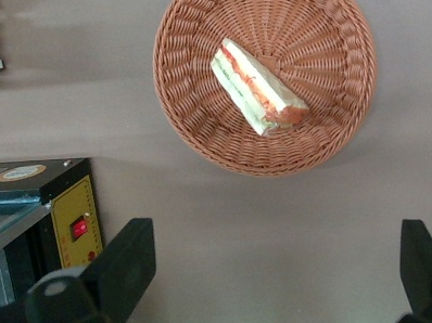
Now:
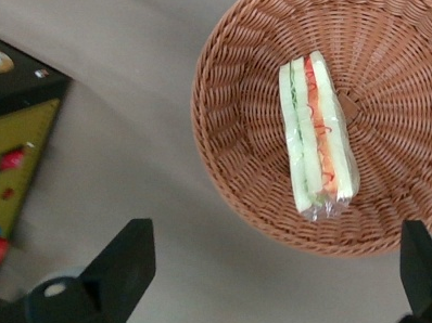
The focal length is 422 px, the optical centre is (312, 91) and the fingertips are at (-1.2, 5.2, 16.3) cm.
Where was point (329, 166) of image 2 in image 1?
[263, 97]
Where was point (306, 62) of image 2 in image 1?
[222, 49]
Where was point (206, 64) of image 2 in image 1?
[161, 89]
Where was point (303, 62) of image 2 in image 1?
[221, 50]
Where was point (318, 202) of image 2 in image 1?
[268, 122]
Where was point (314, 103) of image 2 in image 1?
[237, 68]
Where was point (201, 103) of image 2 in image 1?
[174, 116]
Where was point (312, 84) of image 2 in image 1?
[231, 59]
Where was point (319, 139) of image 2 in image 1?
[251, 87]
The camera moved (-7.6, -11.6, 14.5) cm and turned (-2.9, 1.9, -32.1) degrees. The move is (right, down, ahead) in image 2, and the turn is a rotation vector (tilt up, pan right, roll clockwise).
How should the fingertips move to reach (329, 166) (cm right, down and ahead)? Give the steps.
Match in image 1: (263, 97)
Lens distortion: small
Without the rotation = (263, 97) rotated by (2.9, -1.9, 32.1) degrees = (260, 46)
Disparity in y = 46 − 166 = -120 px
Pixels from centre = 46 − 91 = -45 px
Depth = (focal length × move down − pixels from centre × move ahead) / disparity = (422 × (-11.6) − (-45) × 14.5) / (-120) = (-4895.2 − (-652.5)) / (-120) = -4242.7 / (-120) = 35.4 cm
Right of the camera = (x − centre x) × depth / focal length = (329 − 312) × 35.4 / 422 = 1.4 cm
Down from the camera = (y − centre y) × depth / focal length = (166 − 91) × 35.4 / 422 = 6.3 cm
From the fingertips = (right, down, depth) − fingertips = (1.4, 6.3, 35.4) − (-1.2, 5.2, 16.3) = (2.6, 1.1, 19.1) cm
Is that point where the fingertips would close? no
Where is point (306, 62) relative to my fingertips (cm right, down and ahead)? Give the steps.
Match in image 1: (222, 49)
Lens distortion: small
Without the rotation = (222, 49) rotated by (2.9, -1.9, 32.1) degrees = (250, -18)
Disparity in y = -18 − 62 = -80 px
Pixels from centre = -18 − 91 = -109 px
Depth = (focal length × move down − pixels from centre × move ahead) / disparity = (422 × (-11.6) − (-109) × 14.5) / (-80) = (-4895.2 − (-1580.5)) / (-80) = -3314.7 / (-80) = 41.4 cm
Right of the camera = (x − centre x) × depth / focal length = (306 − 312) × 41.4 / 422 = -0.6 cm
Down from the camera = (y − centre y) × depth / focal length = (62 − 91) × 41.4 / 422 = -2.8 cm
From the fingertips = (right, down, depth) − fingertips = (-0.6, -2.8, 41.4) − (-1.2, 5.2, 16.3) = (0.6, -8.0, 25.1) cm
Is that point where the fingertips would close? no
